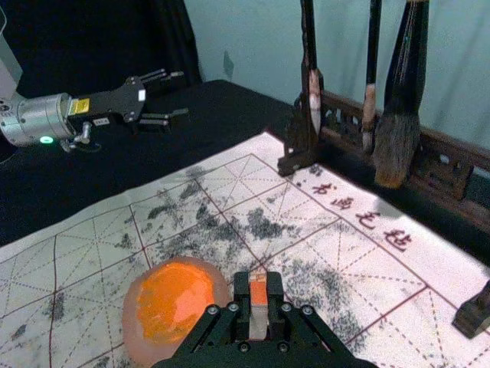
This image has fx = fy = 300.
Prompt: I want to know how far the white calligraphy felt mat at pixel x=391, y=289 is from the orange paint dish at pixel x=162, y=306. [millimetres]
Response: 191 mm

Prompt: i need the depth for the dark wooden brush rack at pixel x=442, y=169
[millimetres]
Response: 234 mm

